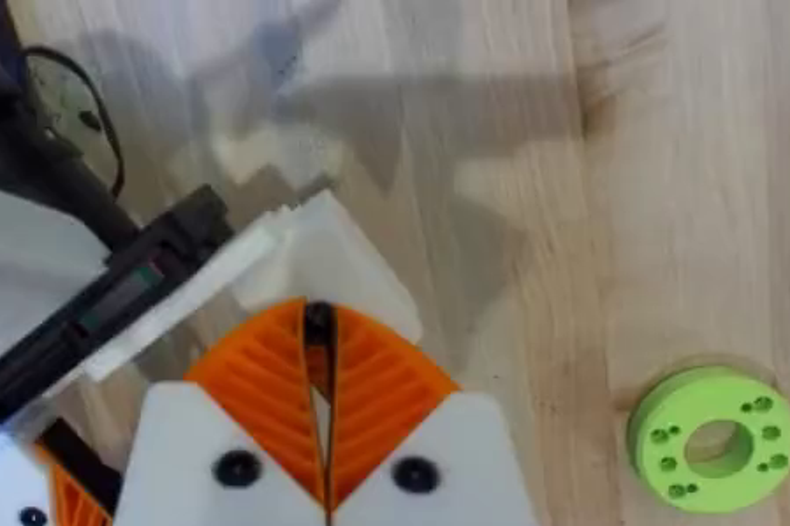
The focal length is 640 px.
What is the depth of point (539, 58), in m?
0.335
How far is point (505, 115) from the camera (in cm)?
34.4
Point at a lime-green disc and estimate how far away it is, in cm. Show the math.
Location: (715, 484)
Endpoints: (713, 366), (713, 512)
Size in pixels = 512 − 366 = 146 px
True size ≈ 8.9 cm
Depth = focal length × true size ÷ size in pixels = 640 × 8.9 ÷ 146 = 39.0 cm
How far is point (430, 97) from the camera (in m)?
0.345
